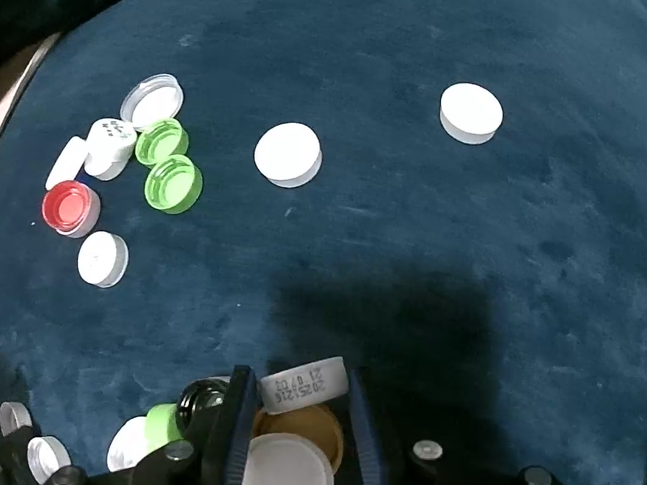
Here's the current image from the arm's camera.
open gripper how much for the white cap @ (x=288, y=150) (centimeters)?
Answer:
Approximately 3.2 cm.
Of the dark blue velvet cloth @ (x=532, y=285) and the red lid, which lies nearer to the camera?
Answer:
Closer: the dark blue velvet cloth
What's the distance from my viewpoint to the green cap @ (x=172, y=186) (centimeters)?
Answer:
Maybe 19.0 cm.
